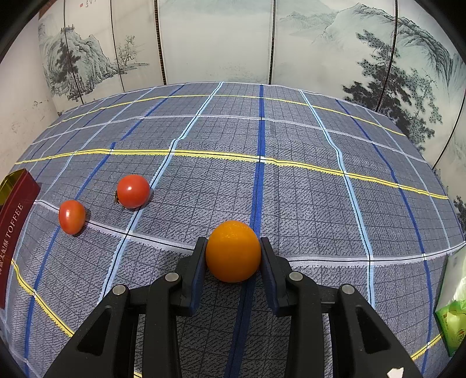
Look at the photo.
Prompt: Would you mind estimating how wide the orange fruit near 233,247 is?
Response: 31 mm

